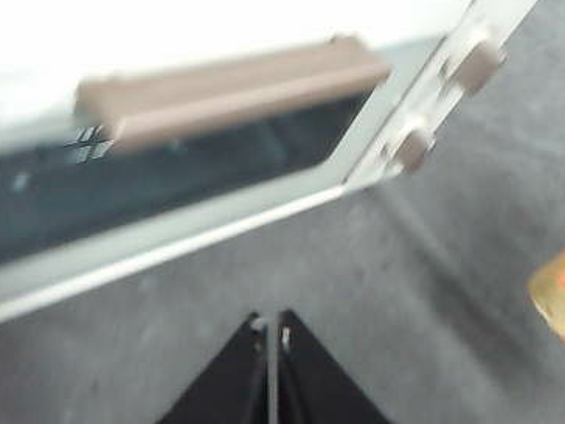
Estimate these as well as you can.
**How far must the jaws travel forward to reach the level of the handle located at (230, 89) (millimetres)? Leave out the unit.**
145

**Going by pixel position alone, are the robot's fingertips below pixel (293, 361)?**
no

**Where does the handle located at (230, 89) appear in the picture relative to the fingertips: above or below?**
above

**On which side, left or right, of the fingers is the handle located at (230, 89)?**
left

